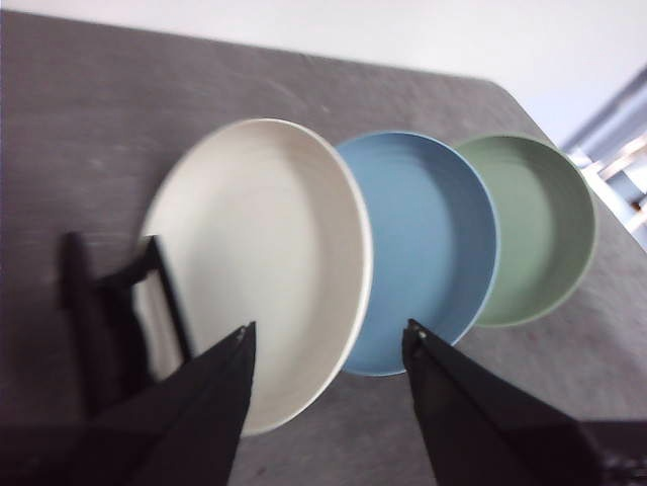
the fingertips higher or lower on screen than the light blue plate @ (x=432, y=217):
lower
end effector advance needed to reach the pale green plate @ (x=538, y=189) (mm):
340
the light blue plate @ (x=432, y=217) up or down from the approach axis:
down
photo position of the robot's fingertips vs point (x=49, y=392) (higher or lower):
higher
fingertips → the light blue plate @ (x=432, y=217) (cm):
26.2
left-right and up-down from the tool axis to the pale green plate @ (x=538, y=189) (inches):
right 8.2, down 1.6
